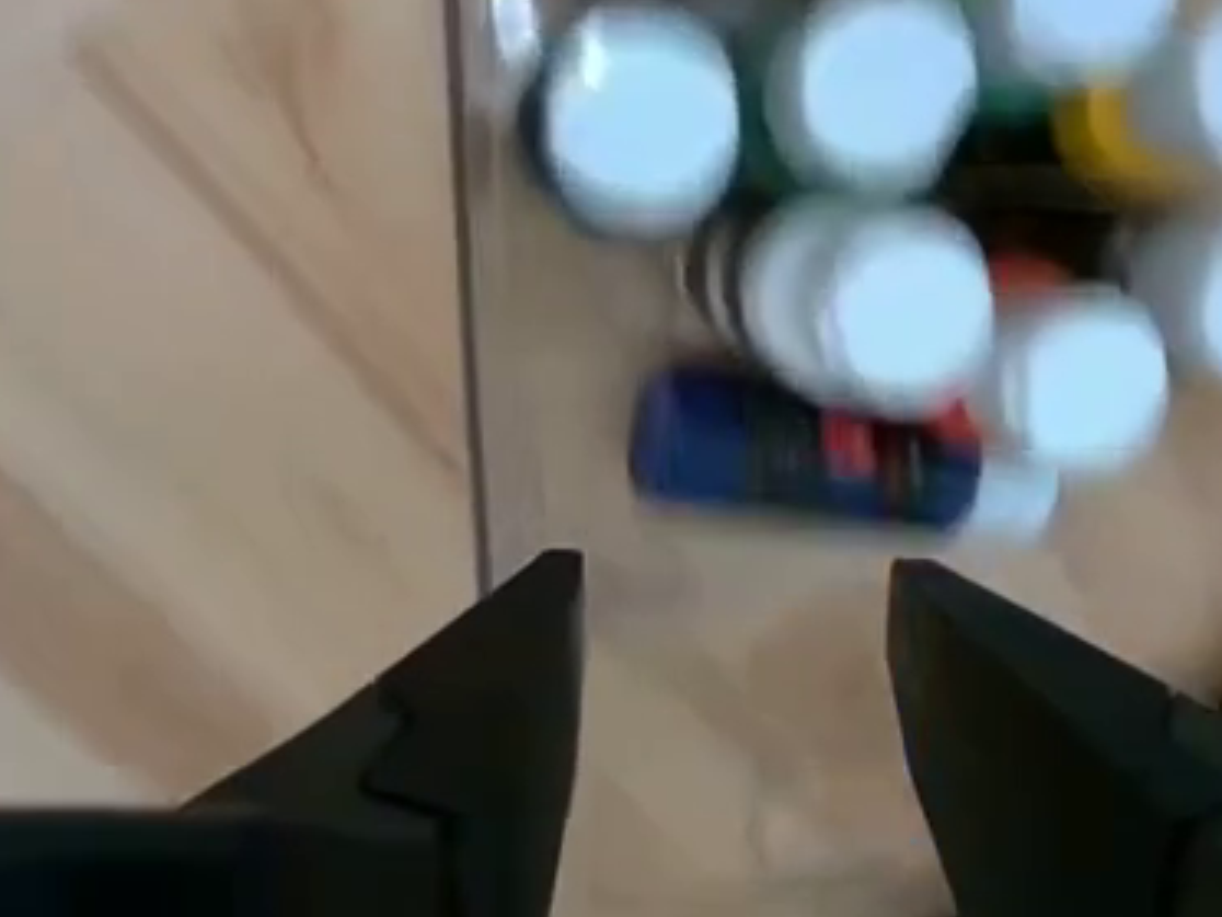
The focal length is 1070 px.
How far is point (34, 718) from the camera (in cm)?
25.4
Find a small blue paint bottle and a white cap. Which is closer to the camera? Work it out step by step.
Small blue paint bottle: pixel (740, 445), depth ≈ 23.9 cm
White cap: pixel (645, 126), depth ≈ 14.8 cm
Comparison: 14.8 < 23.9
Answer: white cap
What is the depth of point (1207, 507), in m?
0.296
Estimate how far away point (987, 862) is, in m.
0.083
